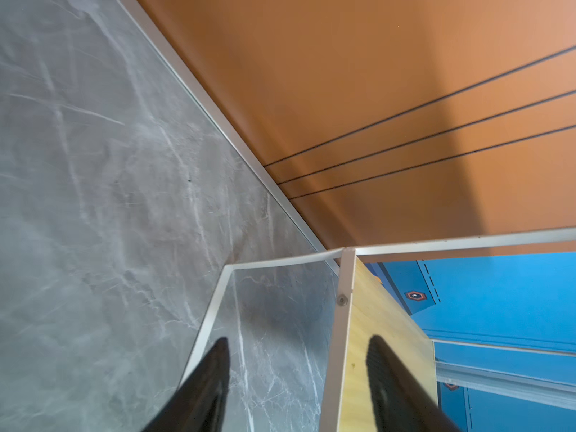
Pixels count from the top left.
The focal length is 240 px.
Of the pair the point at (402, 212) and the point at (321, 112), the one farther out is the point at (402, 212).
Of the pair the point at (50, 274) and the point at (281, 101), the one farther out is the point at (281, 101).
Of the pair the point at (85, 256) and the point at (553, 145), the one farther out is the point at (553, 145).
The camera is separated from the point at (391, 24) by 8 in.
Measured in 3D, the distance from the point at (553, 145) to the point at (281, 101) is 12 in.
